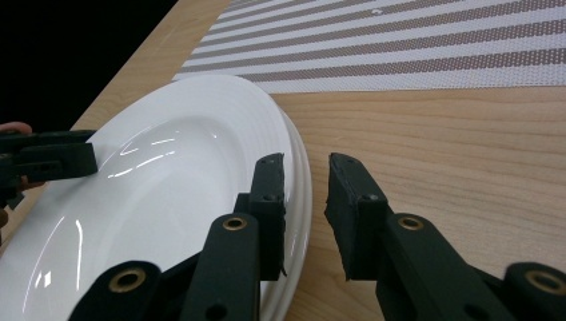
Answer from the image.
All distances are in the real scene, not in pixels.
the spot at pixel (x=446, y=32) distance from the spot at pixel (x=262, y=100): 13.7 cm.
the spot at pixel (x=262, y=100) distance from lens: 15.1 cm.
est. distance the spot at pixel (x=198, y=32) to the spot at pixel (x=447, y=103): 34.8 cm.
